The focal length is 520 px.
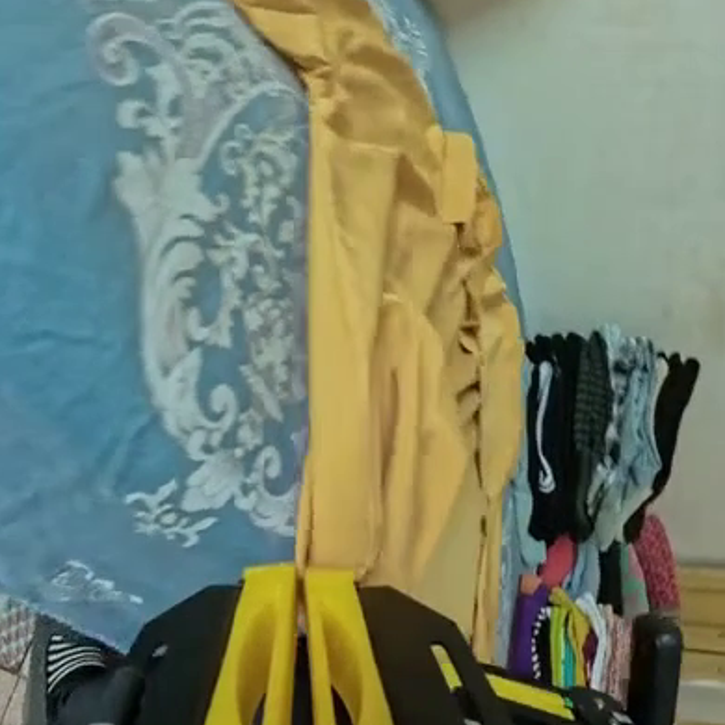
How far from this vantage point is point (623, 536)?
1229mm

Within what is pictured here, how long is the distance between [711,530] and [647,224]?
134.0 centimetres

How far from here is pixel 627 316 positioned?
1.37 meters

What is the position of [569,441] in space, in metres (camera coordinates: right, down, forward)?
(0.463, 0.148, 1.138)

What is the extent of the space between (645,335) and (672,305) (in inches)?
4.71

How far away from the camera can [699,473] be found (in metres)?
1.65

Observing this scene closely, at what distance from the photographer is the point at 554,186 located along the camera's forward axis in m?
1.21

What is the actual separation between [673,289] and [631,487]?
55.2 cm

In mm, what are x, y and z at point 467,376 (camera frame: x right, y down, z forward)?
(153, 16, 784)

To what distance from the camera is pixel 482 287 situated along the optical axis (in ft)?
3.04

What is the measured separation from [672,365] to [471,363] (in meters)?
0.72

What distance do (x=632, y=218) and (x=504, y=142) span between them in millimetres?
337

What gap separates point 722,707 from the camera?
144.0 cm

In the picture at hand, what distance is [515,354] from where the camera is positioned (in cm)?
105.0

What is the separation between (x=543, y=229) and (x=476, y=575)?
876 millimetres

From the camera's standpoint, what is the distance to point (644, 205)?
3.820 ft

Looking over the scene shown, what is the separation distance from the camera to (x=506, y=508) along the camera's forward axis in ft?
3.54

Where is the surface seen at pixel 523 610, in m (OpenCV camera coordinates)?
(0.401, 0.557, 1.123)
